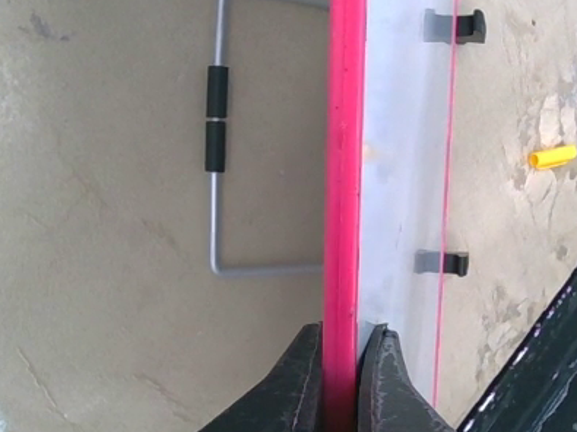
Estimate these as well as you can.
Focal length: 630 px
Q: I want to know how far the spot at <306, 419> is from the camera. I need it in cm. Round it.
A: 9 centimetres
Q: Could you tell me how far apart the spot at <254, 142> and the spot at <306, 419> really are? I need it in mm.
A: 273 millimetres
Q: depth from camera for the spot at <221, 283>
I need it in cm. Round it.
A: 35 centimetres
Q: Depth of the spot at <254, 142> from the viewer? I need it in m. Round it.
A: 0.35 metres
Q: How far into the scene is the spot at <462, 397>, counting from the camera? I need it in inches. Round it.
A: 18 inches
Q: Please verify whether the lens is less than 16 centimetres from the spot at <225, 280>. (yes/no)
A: No
